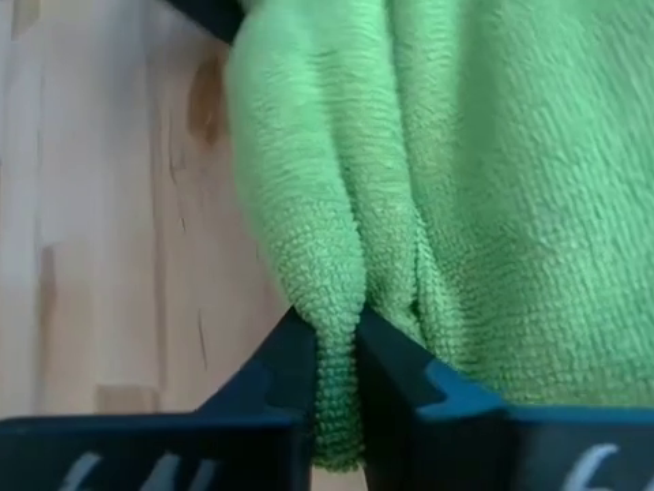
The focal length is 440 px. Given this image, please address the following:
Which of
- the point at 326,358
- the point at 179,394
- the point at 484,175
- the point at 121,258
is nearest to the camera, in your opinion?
the point at 326,358

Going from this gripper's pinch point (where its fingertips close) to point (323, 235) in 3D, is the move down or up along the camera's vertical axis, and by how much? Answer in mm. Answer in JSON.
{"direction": "up", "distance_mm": 21}

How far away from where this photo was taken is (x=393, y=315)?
0.102 meters

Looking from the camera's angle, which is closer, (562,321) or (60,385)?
(562,321)

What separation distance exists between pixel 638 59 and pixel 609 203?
3.1 cm

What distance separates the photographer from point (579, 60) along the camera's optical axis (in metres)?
0.103

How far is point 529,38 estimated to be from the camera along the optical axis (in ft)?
0.349

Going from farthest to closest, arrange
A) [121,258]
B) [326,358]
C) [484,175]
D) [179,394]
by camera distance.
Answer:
[121,258] → [179,394] → [484,175] → [326,358]

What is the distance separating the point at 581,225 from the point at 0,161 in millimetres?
275

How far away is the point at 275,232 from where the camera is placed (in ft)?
0.321

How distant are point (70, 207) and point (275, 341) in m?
0.159

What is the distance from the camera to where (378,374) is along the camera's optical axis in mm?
74

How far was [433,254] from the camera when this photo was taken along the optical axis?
11.2 centimetres

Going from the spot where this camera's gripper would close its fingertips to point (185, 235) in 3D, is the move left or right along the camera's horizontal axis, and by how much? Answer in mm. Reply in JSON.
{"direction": "left", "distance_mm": 52}

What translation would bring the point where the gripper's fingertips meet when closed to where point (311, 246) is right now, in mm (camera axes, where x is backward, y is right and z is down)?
(15, -4, -19)

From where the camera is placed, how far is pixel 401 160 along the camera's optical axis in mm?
110

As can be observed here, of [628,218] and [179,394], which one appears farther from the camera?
[179,394]

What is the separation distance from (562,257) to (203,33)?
0.466 ft

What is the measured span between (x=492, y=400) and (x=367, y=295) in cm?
4.2

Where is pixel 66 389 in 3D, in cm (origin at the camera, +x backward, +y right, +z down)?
(-18.0, -11.3, 6.2)

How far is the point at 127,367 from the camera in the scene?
164mm

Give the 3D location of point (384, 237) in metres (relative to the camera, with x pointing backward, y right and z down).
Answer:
(-0.103, 0.013, -0.002)

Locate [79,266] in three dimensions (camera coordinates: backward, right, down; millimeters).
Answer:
(-184, -109, 9)

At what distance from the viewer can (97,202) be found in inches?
7.22

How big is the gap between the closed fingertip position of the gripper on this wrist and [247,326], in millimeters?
40

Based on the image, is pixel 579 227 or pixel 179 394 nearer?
pixel 579 227

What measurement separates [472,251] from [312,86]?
56mm
